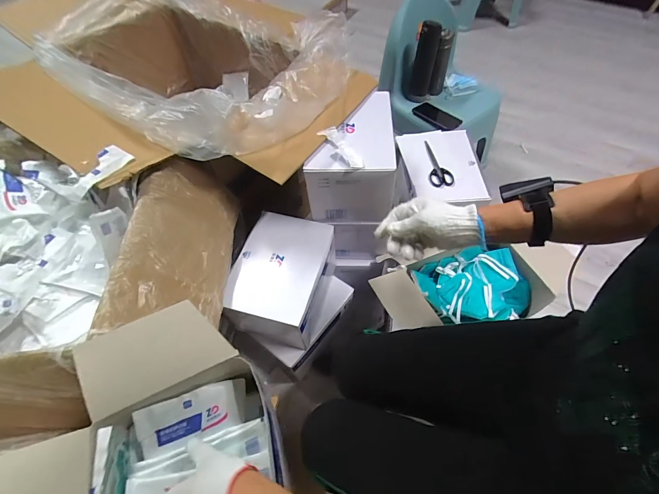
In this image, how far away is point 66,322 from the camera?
0.582 meters

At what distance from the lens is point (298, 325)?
0.689 meters

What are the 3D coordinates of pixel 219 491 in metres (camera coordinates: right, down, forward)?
(-0.108, 0.245, 0.336)

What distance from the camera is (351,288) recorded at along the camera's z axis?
3.021 feet

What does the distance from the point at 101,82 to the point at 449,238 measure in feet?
2.719

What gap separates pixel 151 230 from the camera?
0.606 metres

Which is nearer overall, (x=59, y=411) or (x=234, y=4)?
(x=59, y=411)

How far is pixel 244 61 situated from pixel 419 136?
594 millimetres

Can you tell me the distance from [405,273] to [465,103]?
2.698 feet

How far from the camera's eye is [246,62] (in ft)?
3.401

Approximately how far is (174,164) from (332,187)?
33.1 cm

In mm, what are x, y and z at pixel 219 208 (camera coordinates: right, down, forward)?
(-247, -87, 760)

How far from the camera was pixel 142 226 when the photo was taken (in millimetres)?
595

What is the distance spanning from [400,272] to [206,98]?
512 mm

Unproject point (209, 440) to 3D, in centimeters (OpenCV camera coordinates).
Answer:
(-16.3, 26.5, 46.0)

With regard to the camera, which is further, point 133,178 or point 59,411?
point 133,178

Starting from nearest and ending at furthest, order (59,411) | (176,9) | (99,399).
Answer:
(99,399), (59,411), (176,9)

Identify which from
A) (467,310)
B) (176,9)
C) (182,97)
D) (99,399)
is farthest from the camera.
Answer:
(176,9)

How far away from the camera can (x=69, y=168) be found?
591 millimetres

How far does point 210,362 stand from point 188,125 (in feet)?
1.398

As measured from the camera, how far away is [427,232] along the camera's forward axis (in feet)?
1.593

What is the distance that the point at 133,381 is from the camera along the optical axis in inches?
17.49
